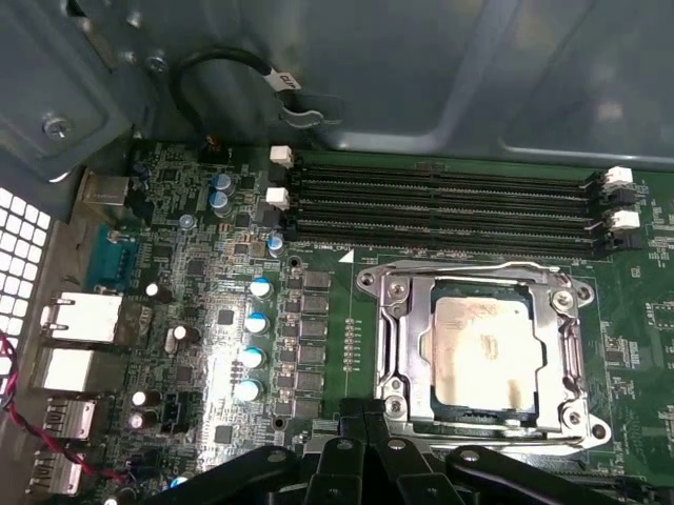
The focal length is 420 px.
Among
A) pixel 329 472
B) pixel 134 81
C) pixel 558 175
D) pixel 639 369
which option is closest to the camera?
pixel 329 472

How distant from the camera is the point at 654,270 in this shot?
18.4 centimetres

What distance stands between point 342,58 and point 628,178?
131mm

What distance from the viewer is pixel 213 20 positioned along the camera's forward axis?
0.135 meters

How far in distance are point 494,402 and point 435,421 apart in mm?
24

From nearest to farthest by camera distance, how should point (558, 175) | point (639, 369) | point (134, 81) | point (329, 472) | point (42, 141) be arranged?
1. point (329, 472)
2. point (42, 141)
3. point (134, 81)
4. point (639, 369)
5. point (558, 175)

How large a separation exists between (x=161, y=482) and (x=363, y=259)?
0.118 meters

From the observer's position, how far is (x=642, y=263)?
7.27 inches

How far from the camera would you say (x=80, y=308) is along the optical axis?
5.80 inches

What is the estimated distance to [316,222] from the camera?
187 millimetres

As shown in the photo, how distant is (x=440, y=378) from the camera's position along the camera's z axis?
0.535ft

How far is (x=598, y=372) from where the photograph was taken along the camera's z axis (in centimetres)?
17.1

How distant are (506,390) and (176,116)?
177 mm

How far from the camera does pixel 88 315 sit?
0.481 feet

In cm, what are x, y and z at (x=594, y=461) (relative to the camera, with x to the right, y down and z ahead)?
(10.1, 8.0, 16.1)

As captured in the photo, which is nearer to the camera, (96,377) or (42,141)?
(42,141)

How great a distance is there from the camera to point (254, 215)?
0.623 feet

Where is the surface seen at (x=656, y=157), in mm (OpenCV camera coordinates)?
(150, -46, 192)

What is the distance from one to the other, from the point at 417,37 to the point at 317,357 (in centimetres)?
12.1

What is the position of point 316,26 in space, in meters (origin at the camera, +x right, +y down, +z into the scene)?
(-0.006, -0.076, 0.136)

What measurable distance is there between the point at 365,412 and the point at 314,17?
5.20 inches

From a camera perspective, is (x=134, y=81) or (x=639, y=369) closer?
(x=134, y=81)

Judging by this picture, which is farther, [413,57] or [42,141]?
[413,57]
